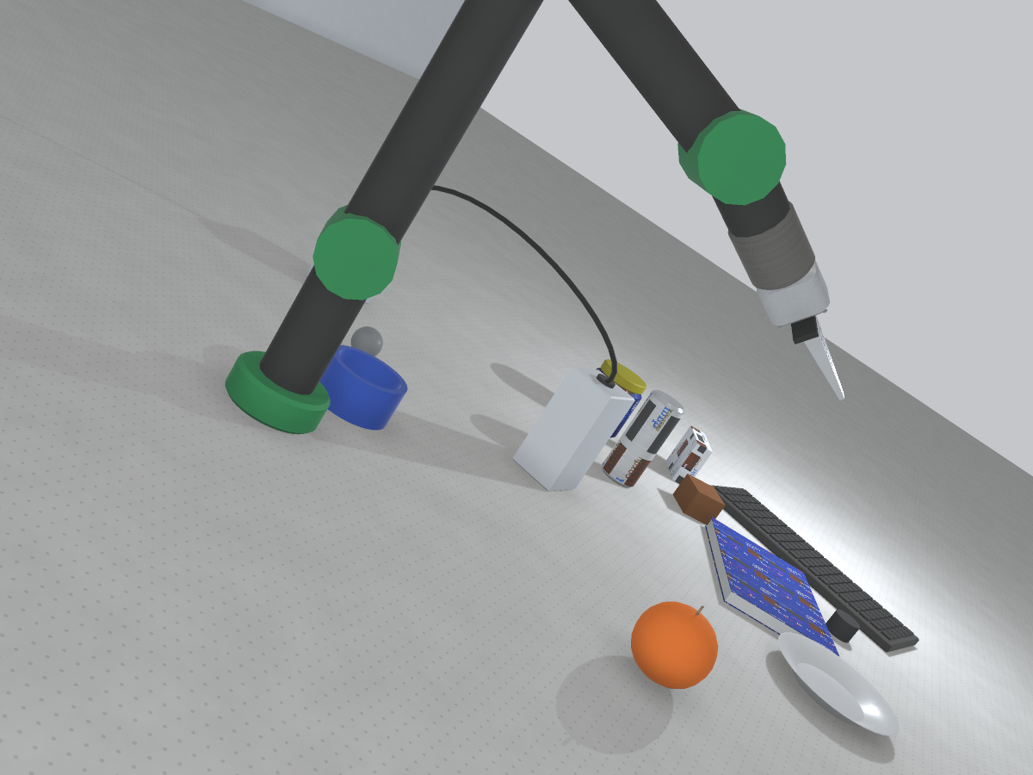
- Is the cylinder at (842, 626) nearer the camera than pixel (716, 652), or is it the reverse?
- Pixel (716, 652)
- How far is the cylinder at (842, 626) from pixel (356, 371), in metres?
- Roughly 0.72 m
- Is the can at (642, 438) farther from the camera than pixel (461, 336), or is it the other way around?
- Pixel (461, 336)
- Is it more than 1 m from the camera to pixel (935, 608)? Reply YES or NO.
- YES
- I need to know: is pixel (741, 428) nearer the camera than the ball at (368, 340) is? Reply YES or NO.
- NO
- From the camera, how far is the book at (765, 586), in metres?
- Roughly 1.35 m
